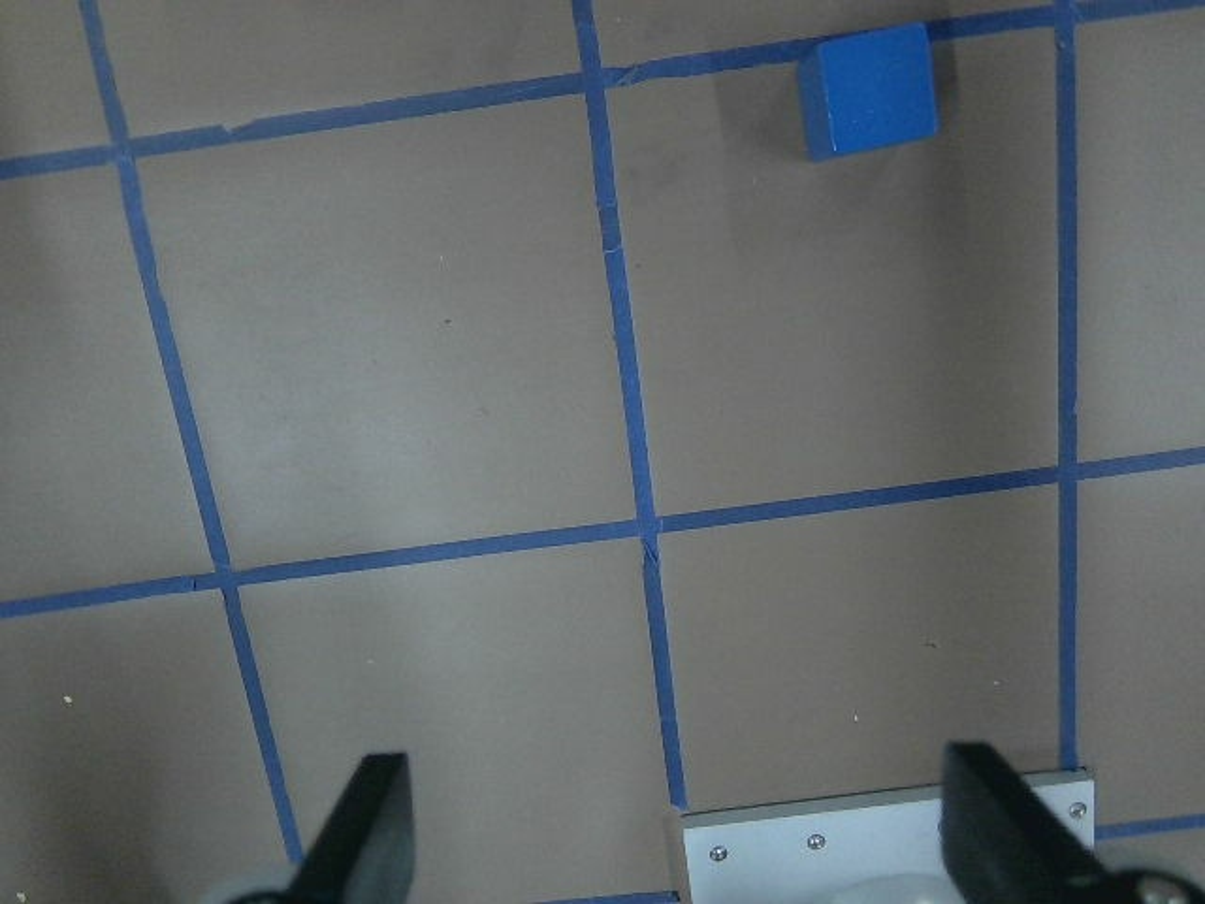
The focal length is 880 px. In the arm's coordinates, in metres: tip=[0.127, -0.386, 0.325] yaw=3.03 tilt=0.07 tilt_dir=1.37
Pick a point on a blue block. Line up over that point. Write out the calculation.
Blue block: at (868, 95)
Spot straight below the gripper: (632, 450)
Error right in the image ≈ 0.109 m
Error up in the image ≈ 0.173 m
Image right, in the arm's axes = (cos(yaw), sin(yaw)) = (cos(3.03), sin(3.03)) = (-0.994, 0.111)
Image up, in the arm's axes = (-sin(yaw), cos(yaw)) = (-0.111, -0.994)
Move = error right * image right + error up * image up = 0.109 * (-0.994, 0.111) + 0.173 * (-0.111, -0.994) = (-0.128, -0.160) m
Goal = tip + move = (0.127, -0.386) + (-0.128, -0.160) = (-0.001, -0.546) m
Length of the move = sqrt((-0.128)^2 + (-0.160)^2) = 0.205 m
Lined up already (within 0.02 m)? 0.205 >= 0.02, so no
